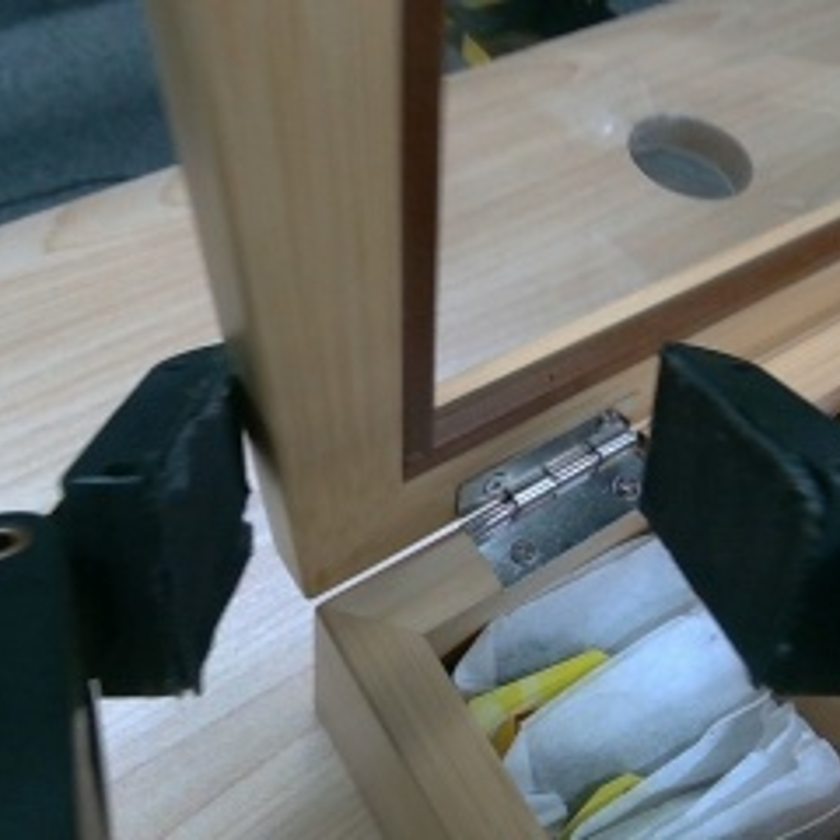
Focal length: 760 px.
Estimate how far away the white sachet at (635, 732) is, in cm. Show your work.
True span ≈ 2.1 cm
Edges: (593, 672), (660, 766)
Span in pixels = √((660 − 593)² + (766 − 672)²) = 115 px
Distance = focal length × true span ÷ span in pixels = 760 × 2.1 ÷ 115 = 13.9 cm
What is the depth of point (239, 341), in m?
0.080
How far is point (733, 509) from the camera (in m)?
0.078
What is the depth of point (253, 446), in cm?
10.3
